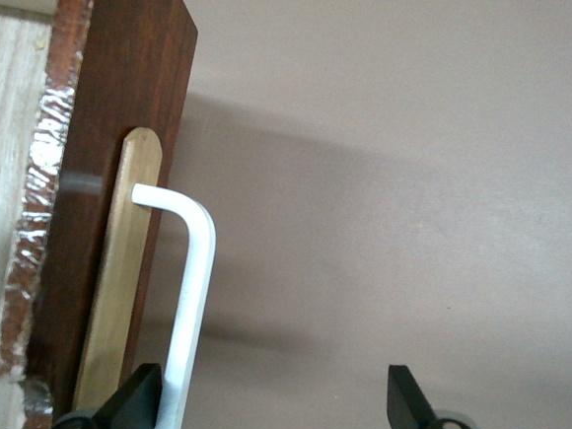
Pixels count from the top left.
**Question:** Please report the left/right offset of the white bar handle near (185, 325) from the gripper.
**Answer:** Left by 3.1 cm

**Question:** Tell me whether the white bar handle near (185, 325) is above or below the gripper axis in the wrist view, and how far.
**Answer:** Up by 3.3 cm

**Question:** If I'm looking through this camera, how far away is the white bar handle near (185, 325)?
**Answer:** 14.0 cm

